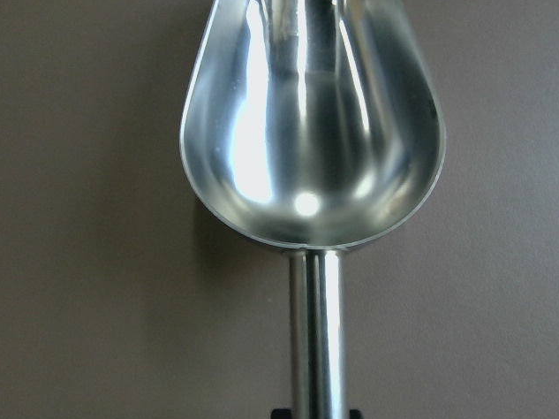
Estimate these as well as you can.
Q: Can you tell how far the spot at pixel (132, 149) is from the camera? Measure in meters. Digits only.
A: 0.193
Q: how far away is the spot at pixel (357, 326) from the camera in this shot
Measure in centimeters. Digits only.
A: 17.9
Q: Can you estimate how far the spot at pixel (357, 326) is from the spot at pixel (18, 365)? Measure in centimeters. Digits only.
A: 15.0
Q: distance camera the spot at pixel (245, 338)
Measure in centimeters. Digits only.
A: 17.9
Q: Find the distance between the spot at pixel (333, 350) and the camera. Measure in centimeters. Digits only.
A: 11.8
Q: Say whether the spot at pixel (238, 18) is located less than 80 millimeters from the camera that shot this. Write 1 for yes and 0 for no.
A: 0
